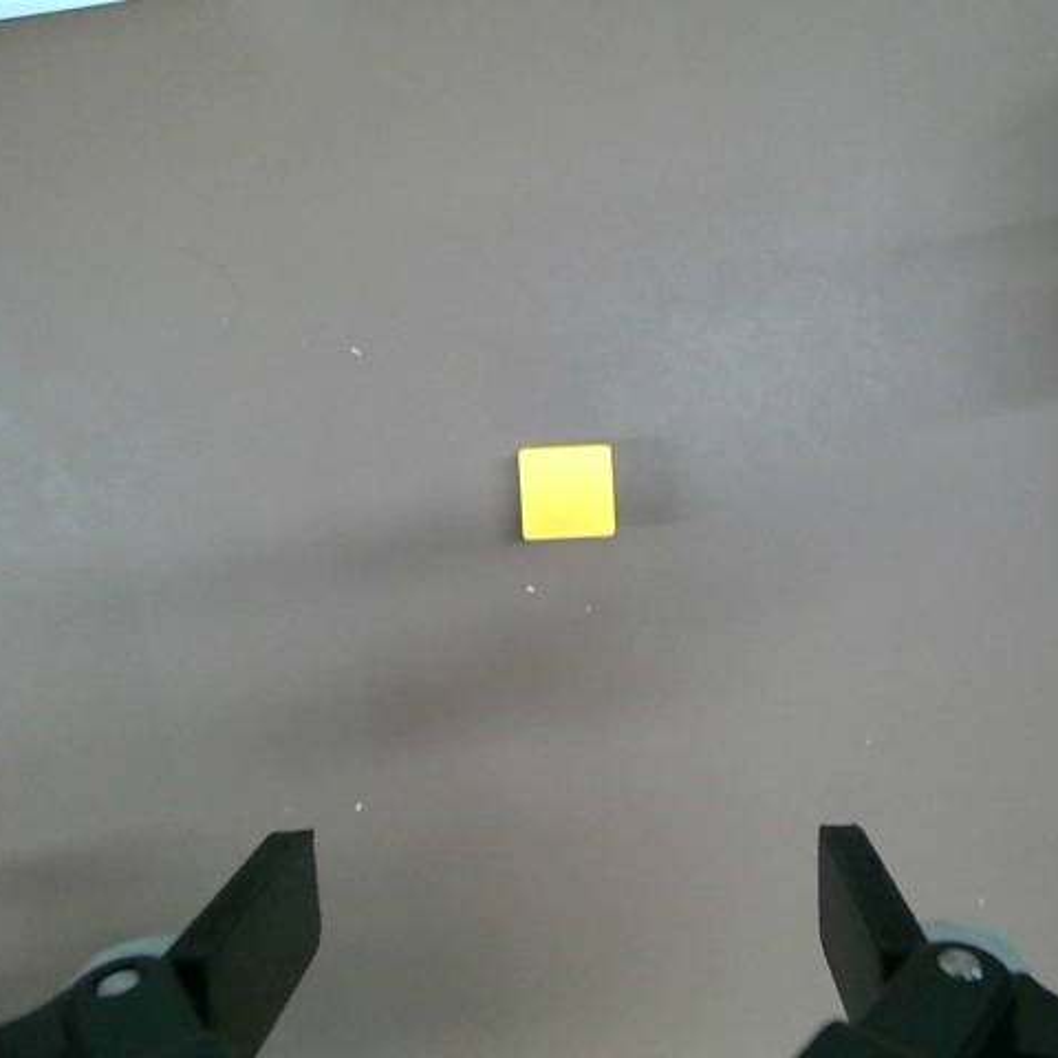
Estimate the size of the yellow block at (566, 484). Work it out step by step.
True size ≈ 4.9 cm
Opposite edges: (564, 445), (569, 538)
Size in the image = √((569 − 564)² + (538 − 445)²) = 93 px
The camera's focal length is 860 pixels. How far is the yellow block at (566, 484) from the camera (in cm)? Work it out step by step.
Depth = focal length × true size / size in the image = 860 × 4.9 / 93 = 45.3 cm
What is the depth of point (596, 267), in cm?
49.1
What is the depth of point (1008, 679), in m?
0.515
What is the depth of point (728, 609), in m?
0.512
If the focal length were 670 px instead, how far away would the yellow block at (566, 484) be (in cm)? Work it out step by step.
Depth = focal length × true size / size in the image = 670 × 4.9 / 93 = 35.3 cm
